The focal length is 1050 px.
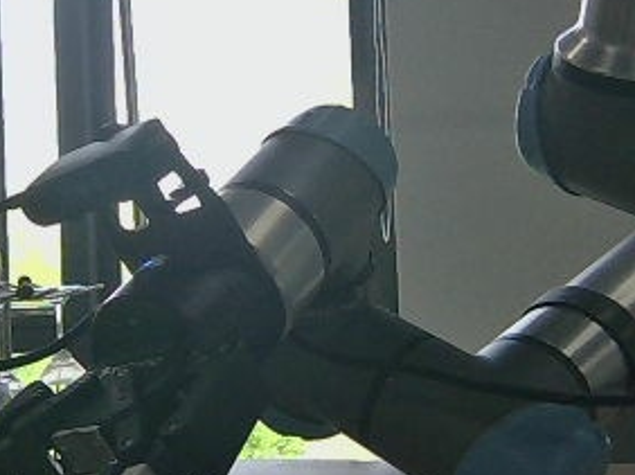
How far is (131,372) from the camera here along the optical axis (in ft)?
1.630

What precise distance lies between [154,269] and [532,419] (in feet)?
0.641

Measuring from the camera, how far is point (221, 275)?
49.2cm

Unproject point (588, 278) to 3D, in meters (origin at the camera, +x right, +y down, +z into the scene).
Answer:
(0.153, 0.023, 0.608)

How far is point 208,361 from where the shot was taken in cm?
48.4

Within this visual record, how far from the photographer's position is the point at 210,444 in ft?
1.550

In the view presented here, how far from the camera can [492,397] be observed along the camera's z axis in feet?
1.713

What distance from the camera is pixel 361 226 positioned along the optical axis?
548 mm

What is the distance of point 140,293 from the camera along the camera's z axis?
48.9 cm

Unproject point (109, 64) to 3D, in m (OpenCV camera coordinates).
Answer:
(-0.613, -0.511, 3.039)

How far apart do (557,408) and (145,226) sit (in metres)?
0.219

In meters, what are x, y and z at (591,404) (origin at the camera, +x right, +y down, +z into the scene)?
(0.135, 0.082, 0.532)

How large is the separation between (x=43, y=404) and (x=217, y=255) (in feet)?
0.413

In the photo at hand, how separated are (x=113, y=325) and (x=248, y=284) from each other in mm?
67

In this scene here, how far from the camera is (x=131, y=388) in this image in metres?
0.494

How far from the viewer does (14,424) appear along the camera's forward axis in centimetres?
52.9
